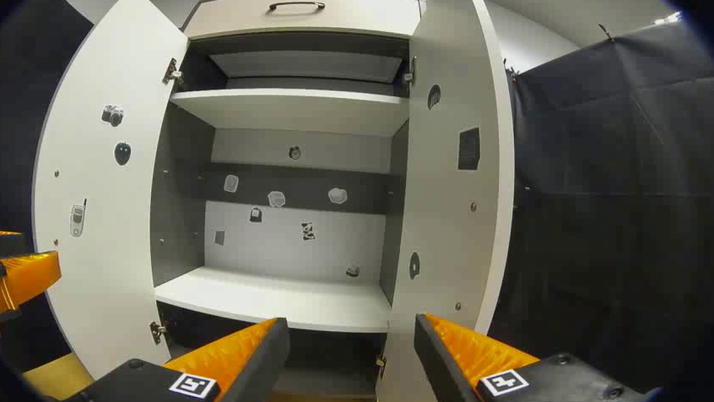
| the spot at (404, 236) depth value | 16.4 inches |
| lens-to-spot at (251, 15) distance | 15.8 inches |
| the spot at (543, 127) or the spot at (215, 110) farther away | The spot at (543, 127) |
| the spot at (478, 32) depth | 7.5 inches |
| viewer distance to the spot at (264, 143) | 27.3 inches |
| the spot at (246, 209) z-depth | 27.1 inches |
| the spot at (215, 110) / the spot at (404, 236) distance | 19.4 inches |
